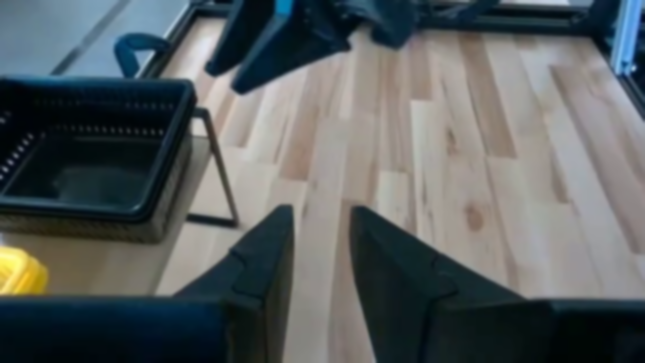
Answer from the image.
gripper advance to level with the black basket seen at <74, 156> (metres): 0.190
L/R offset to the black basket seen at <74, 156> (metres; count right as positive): -0.192
